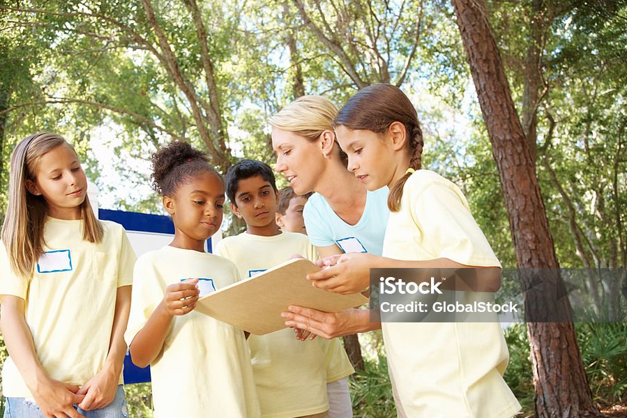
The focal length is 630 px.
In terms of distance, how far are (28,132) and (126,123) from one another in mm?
3326

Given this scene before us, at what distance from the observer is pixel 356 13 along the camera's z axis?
814 centimetres

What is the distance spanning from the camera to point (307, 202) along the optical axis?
9.17ft

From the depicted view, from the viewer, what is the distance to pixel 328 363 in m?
3.06

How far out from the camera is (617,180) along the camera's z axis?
943 cm

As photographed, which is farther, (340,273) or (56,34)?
(56,34)

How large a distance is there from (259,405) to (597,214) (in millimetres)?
10385

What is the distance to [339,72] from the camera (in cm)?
1018

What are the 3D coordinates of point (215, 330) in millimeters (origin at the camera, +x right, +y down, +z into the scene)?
(-342, 426, 2213)

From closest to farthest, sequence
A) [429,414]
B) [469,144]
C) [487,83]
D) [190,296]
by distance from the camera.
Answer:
[429,414] → [190,296] → [487,83] → [469,144]

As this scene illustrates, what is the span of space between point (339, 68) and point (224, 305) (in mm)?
8641

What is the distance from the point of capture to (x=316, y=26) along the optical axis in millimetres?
8515

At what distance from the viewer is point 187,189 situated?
2.38m

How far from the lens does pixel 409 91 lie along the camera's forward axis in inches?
461

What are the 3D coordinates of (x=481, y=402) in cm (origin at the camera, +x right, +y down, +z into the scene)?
(41, 48, 157)

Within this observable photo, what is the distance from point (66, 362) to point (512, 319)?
7020 millimetres

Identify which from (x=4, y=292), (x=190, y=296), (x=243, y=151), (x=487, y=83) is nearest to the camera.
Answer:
(x=190, y=296)

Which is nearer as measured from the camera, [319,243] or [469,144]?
[319,243]

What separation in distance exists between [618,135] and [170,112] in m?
7.82

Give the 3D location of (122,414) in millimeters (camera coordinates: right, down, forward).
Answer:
(-714, 768, 2346)

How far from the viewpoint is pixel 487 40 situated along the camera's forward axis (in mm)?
5787

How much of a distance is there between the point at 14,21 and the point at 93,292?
5.30 meters

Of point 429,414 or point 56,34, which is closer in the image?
point 429,414
